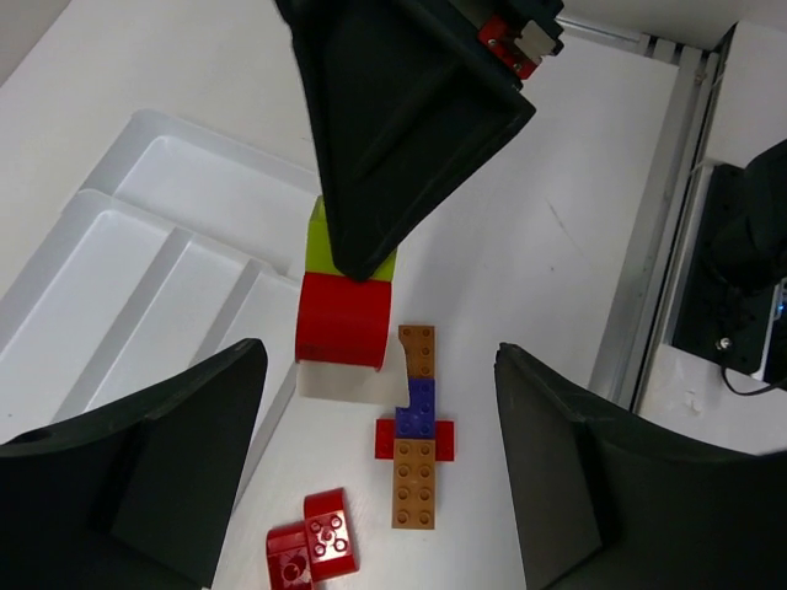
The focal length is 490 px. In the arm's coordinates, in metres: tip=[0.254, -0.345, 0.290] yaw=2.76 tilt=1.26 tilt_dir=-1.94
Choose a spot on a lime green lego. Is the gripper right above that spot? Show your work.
Lime green lego: at (317, 245)
Where the gripper would land: (381, 383)
Offset right in the image ≈ -0.021 m
Offset up in the image ≈ 0.042 m
Image right, in the arm's axes = (cos(yaw), sin(yaw)) = (cos(2.76), sin(2.76)) = (-0.928, 0.372)
Image up, in the arm's axes = (-sin(yaw), cos(yaw)) = (-0.372, -0.928)
Move = offset right × image right + offset up × image up = -0.021 × (-0.928, 0.372) + 0.042 × (-0.372, -0.928) = (0.004, -0.047) m
New position = tip + move = (0.254, -0.345) + (0.004, -0.047) = (0.258, -0.392) m
Distance to move = √(0.004² + (-0.047)²) = 0.047 m
Lined up (within 0.02 m)? 0.047 ≥ 0.02, so no
